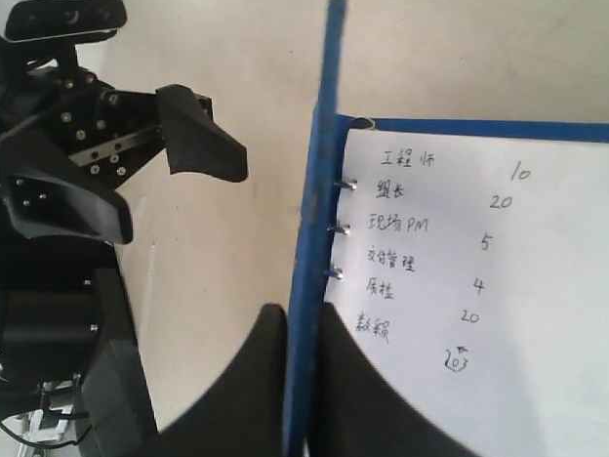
Distance from camera: which is greater, the spot at column 413, row 396 or the spot at column 230, row 331? Reply in plain English.
My answer is the spot at column 230, row 331.

Is the spot at column 311, row 352 at less than 21 centimeters from the camera? Reply YES or NO.
YES

Please tell me the depth of the spot at column 256, row 305 as seen from the camera. Reply in plain English.
32.8 centimeters, roughly.

Camera-to-spot at column 504, row 427 range? Reply in plain English.
The spot at column 504, row 427 sits about 16.2 centimeters away.

Distance of the spot at column 47, row 225 from the lens? Reply in plain English.
The depth is 22.9 centimeters.

How far is the spot at column 250, row 304 from the spot at column 47, row 225? Reply in plain English.
roughly 14.5 centimeters

What is the distance between the camera and the spot at column 250, row 304? Reply in plain English.
I'd estimate 33.4 centimeters.

